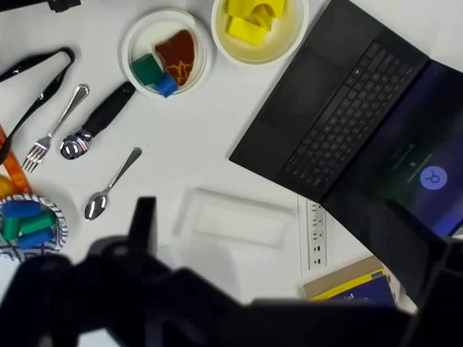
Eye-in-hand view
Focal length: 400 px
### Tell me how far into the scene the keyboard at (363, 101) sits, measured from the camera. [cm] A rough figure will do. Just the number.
73

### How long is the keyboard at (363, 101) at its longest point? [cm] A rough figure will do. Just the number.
29

